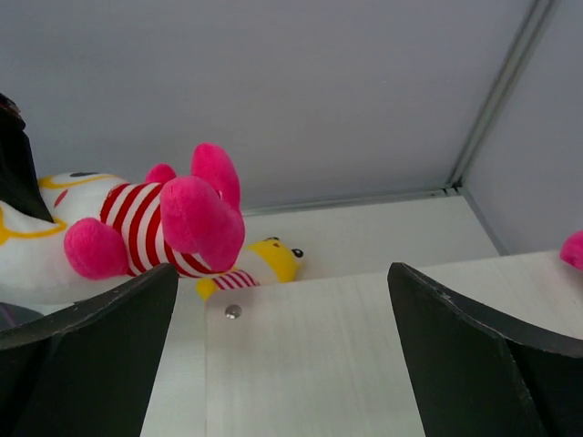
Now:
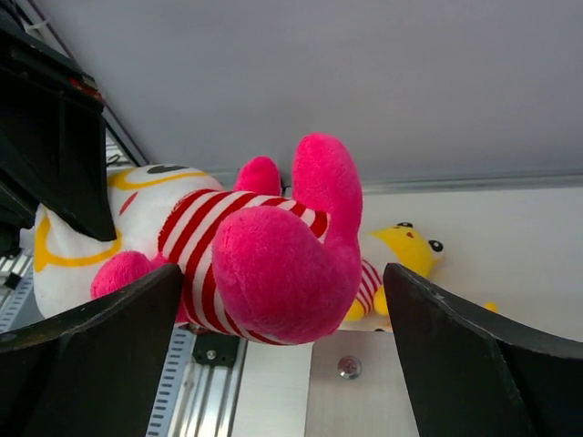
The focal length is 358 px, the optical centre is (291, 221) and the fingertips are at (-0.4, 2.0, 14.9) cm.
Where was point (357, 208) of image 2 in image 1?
[237, 191]
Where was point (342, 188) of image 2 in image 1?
[227, 176]
